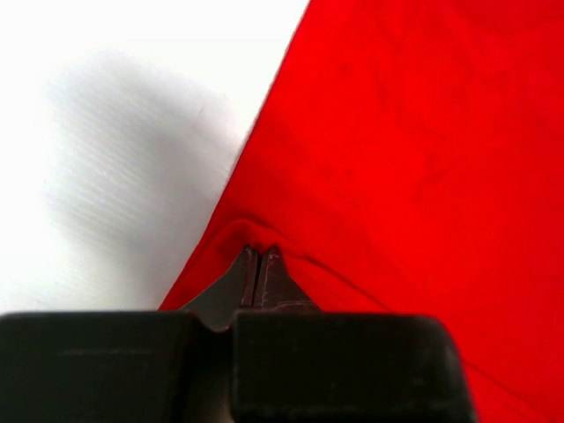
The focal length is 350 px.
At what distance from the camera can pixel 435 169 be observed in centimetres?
17.4

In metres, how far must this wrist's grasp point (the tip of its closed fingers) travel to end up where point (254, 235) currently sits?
0.02

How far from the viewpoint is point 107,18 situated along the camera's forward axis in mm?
133

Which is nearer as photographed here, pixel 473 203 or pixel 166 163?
pixel 166 163

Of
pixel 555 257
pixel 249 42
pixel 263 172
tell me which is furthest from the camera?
pixel 555 257

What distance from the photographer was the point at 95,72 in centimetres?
14.0

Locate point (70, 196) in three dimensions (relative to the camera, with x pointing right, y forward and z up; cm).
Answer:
(-9.2, 15.5, 0.8)

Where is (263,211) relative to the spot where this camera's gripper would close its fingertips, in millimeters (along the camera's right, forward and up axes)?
(0, 21, 18)

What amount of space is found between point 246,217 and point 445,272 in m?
0.12

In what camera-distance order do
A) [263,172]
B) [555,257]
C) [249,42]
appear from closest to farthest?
[249,42] < [263,172] < [555,257]

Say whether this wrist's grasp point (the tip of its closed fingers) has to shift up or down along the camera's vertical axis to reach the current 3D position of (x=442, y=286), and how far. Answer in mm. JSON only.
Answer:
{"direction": "down", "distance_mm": 25}

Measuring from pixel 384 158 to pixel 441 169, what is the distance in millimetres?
32

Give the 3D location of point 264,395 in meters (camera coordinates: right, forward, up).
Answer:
(-0.001, 0.030, -0.016)

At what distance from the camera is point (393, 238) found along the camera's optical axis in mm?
184

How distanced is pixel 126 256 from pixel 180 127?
69 millimetres

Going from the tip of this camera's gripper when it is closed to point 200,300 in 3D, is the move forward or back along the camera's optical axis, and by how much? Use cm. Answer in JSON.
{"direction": "back", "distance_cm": 6.2}

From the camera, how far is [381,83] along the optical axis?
0.16 metres

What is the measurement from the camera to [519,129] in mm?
171

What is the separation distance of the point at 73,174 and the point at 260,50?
0.322ft

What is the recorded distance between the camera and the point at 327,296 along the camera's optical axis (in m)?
0.19

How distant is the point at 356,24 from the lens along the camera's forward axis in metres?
0.14

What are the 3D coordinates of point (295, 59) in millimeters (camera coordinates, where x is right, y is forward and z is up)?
(9, 148, 67)

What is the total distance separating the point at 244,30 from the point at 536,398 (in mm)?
297

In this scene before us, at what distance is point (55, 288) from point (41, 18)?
12.0cm

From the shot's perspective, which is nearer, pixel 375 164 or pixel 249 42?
pixel 249 42

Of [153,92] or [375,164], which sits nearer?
[153,92]

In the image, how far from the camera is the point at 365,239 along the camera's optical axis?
0.598ft
